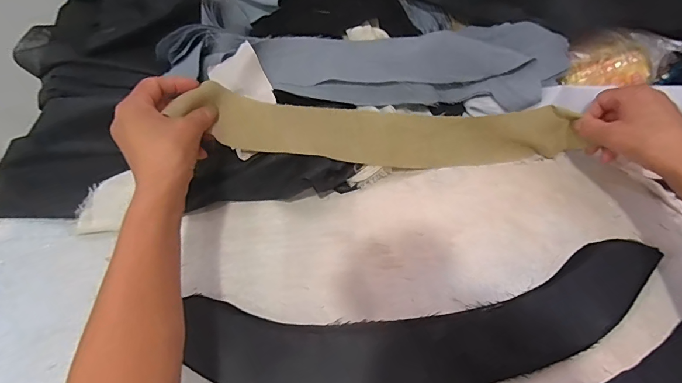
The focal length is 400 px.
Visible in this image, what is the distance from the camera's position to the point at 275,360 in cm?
34.9

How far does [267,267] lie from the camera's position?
408 mm

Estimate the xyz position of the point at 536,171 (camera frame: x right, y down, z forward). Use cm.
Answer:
(21.8, -2.2, 43.5)

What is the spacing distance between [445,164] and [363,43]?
0.162m

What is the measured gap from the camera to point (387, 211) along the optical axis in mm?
424

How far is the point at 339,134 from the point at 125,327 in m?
0.249

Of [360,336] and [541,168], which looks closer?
[360,336]

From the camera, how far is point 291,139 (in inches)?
15.82

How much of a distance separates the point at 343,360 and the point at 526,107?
0.326 m

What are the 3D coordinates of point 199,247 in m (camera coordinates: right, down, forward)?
(-0.144, 0.058, 0.417)

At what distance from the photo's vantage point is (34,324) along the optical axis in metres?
0.411

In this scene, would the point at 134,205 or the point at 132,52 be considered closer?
the point at 134,205

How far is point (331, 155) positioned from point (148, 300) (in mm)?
212

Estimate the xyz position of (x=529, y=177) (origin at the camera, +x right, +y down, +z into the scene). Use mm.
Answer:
(208, -15, 431)

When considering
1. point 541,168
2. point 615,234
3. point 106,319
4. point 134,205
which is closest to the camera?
point 106,319

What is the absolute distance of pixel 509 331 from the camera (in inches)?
13.75

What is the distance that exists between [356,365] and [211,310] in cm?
14.1

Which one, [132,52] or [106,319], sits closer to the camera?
[106,319]

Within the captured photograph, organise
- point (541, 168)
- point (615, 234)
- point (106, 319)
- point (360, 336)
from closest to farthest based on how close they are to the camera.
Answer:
1. point (106, 319)
2. point (360, 336)
3. point (615, 234)
4. point (541, 168)

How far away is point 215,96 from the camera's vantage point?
0.405 meters

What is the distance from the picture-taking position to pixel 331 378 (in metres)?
0.340

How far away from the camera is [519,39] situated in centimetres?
43.3

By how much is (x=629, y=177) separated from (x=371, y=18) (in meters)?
0.329
